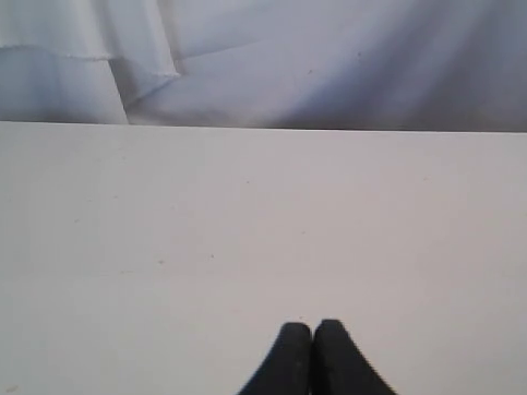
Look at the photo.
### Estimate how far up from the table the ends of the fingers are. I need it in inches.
6.9

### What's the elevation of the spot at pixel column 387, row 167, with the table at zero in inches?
0.0

